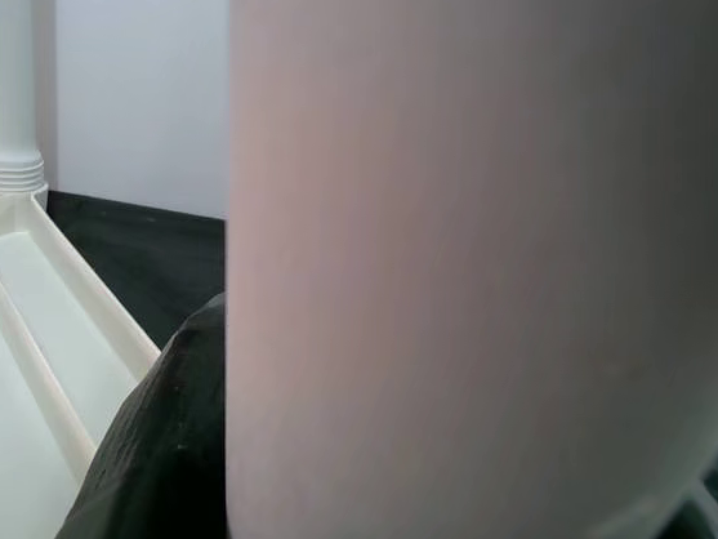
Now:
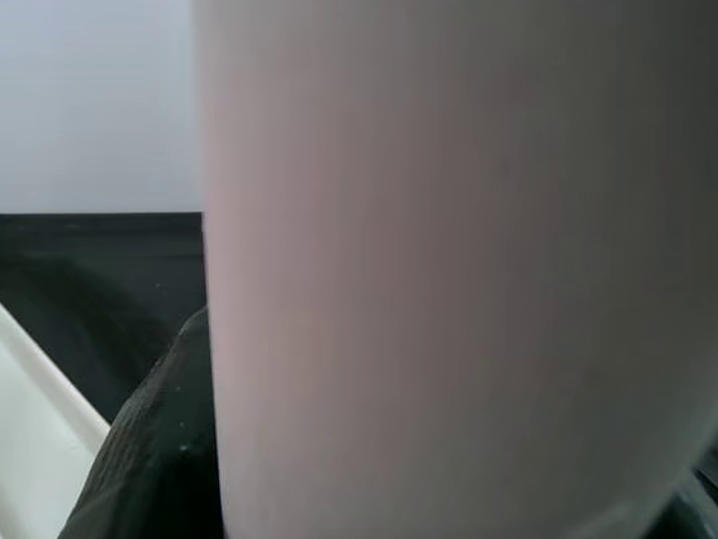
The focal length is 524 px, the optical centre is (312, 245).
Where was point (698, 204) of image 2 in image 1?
out of view
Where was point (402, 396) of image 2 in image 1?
out of view
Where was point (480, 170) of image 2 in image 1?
out of view
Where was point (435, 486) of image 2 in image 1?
out of view
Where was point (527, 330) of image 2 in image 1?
out of view
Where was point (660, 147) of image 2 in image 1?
out of view
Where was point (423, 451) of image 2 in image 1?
out of view
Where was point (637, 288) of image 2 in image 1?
out of view
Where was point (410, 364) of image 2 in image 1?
out of view
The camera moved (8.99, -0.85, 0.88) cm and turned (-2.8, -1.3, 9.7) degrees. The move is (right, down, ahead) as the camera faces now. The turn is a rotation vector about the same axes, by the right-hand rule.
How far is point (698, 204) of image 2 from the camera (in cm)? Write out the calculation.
Match in image 1: out of view, so can't triangulate
Depth by eye ≈ 4.9 cm
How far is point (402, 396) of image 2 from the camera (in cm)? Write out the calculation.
Match in image 1: out of view, so can't triangulate
Depth by eye ≈ 5.4 cm
